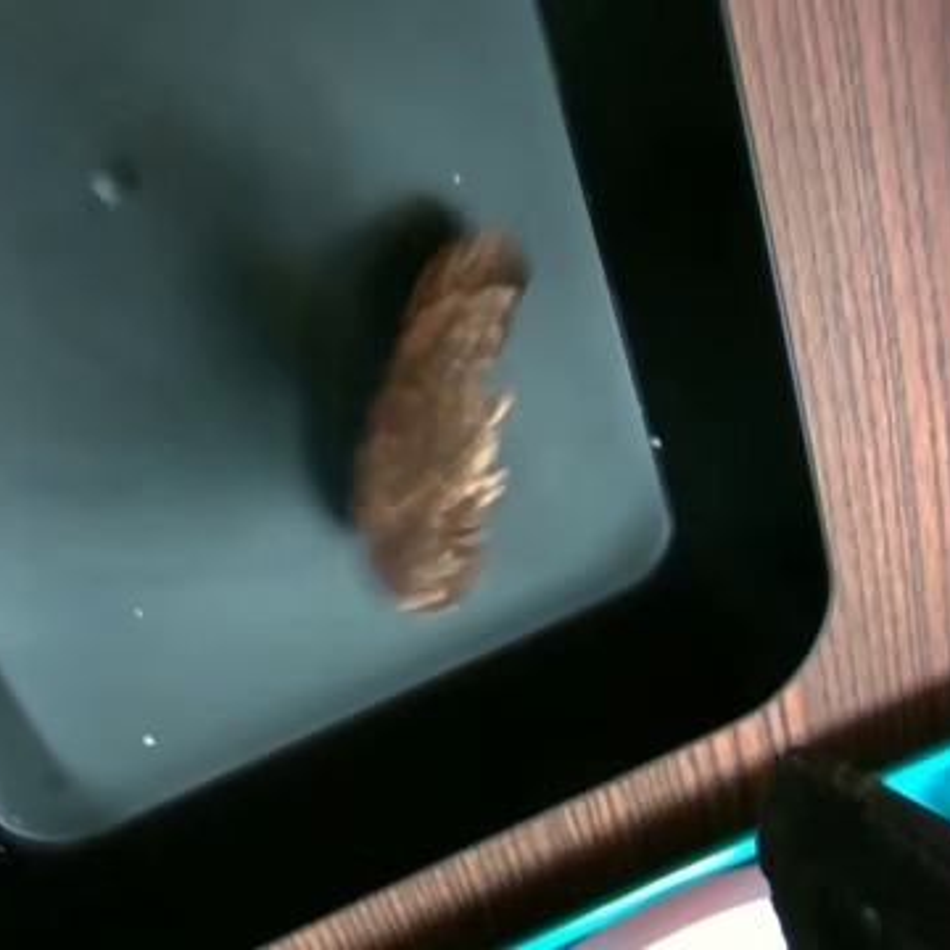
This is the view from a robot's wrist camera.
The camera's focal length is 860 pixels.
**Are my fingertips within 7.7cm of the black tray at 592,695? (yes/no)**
no

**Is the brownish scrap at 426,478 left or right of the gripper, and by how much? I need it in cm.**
1.5 to the right

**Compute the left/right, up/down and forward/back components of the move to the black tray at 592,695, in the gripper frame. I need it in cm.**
5.5 to the right, 5.9 down and 8.4 forward

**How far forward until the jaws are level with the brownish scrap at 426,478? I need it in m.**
0.084

